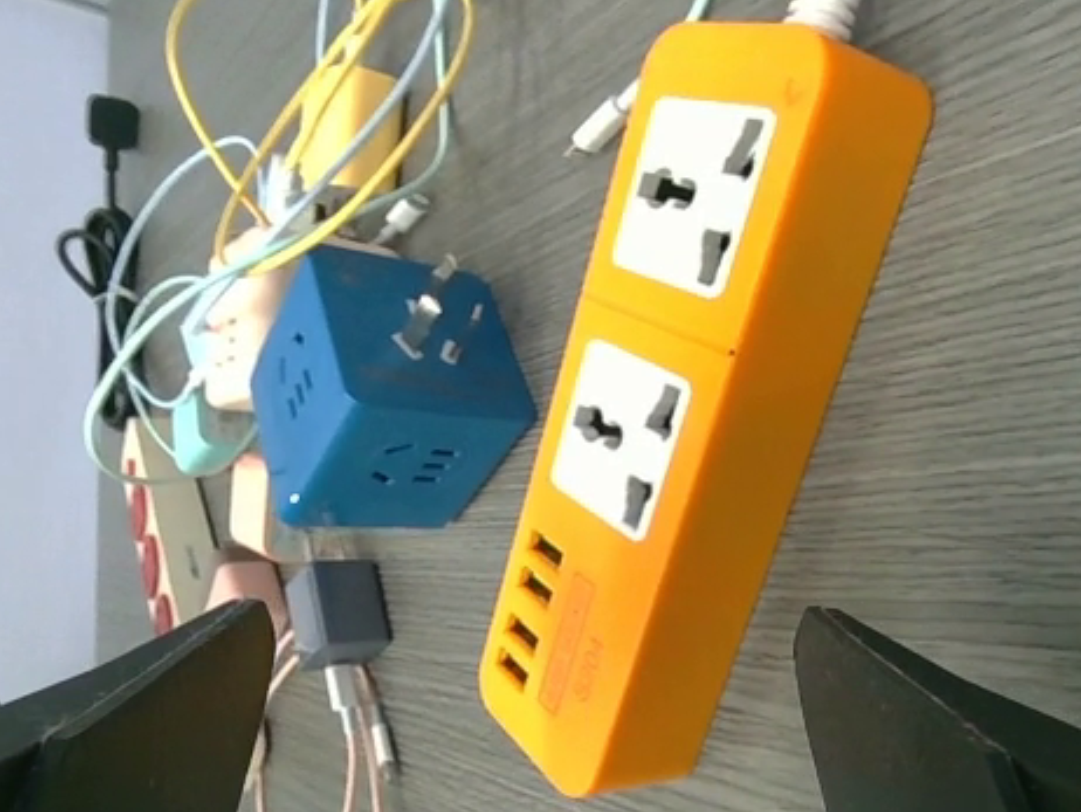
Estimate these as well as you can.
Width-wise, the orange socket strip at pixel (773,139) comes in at 6 cm.
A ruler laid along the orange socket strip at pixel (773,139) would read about 16 cm.
